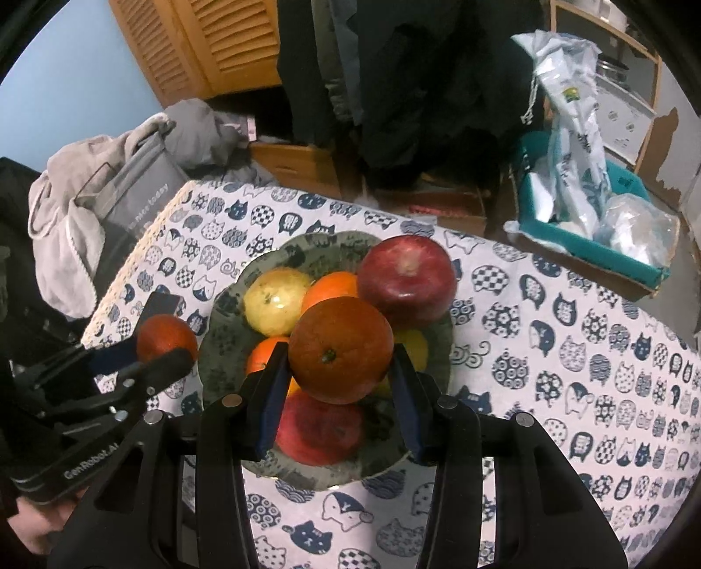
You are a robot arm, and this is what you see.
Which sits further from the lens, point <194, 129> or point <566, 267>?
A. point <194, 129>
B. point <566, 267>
A.
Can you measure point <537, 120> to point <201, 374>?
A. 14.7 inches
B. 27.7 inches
B.
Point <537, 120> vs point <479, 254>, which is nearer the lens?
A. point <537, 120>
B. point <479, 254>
B.
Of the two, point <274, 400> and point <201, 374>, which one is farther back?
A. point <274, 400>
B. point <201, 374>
B.
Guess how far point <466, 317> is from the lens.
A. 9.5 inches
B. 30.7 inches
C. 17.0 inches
A.
